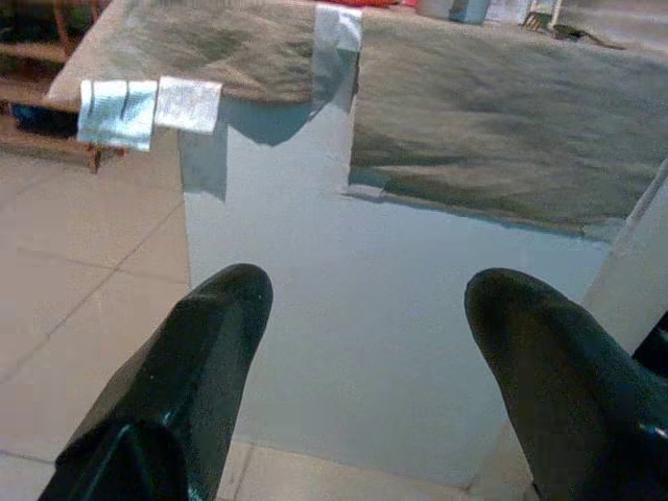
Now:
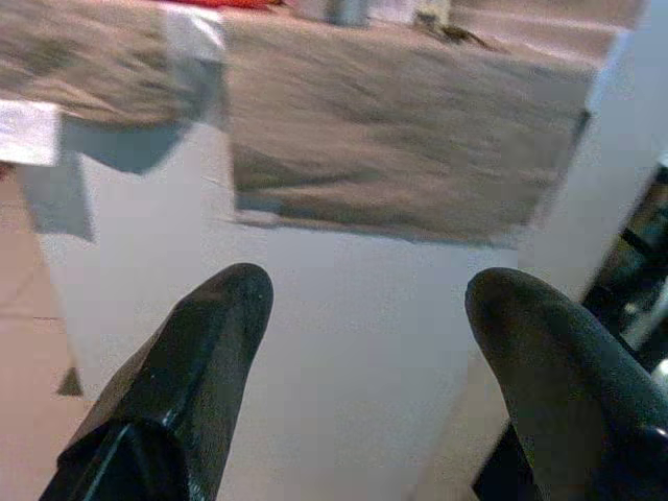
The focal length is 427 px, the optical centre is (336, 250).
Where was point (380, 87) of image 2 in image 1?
[493, 78]
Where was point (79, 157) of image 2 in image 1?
[226, 127]
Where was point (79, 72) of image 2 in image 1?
[243, 58]
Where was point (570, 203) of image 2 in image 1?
out of view
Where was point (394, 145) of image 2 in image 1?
[499, 132]
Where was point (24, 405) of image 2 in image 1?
[139, 346]
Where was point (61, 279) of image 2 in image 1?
[195, 232]
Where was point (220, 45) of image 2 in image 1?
[358, 37]
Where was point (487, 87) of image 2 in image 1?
[597, 81]
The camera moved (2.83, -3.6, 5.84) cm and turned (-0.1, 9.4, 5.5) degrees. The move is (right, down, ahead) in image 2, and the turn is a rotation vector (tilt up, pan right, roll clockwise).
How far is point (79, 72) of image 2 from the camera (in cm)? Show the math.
Match in image 1: (243, 58)
Lens distortion: small
Corrected for the turn = (243, 58) rotated by (0.1, -9.4, -5.5) degrees = (147, 60)
Disparity in x = 147 - 79 = 68 px
Pixels from centre = 147 - 336 = -189 px
Depth = (focal length * move right - pixels from centre * move ahead) / disparity = (427 * 2.83 - (-189) * 5.84) / 68 = (1208.41 - (-1103.76)) / 68 = 2312.17 / 68 = 34.0 cm
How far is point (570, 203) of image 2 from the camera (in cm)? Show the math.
Match in image 1: out of view, so can't triangulate
Depth by eye: about 45.8 cm
